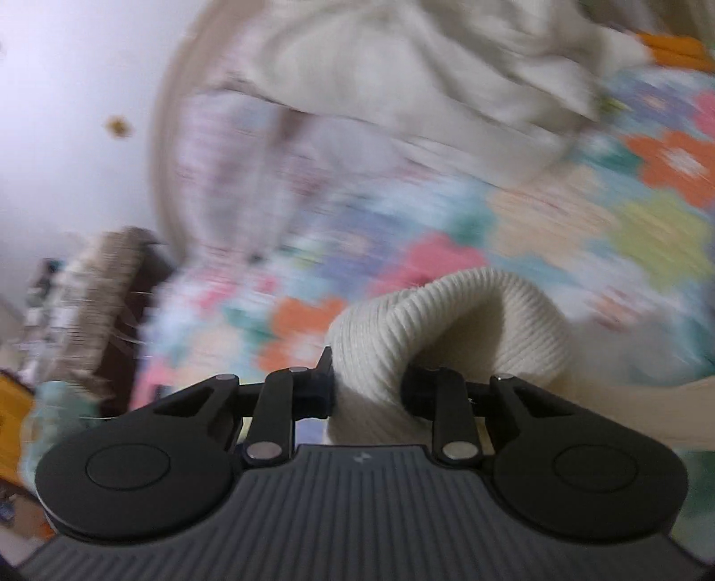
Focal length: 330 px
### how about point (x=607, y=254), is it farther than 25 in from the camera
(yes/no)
no

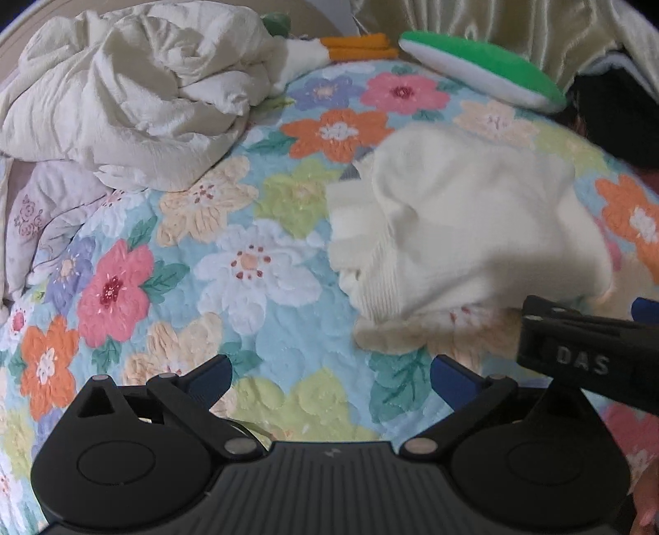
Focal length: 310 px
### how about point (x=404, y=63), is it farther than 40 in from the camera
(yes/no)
no

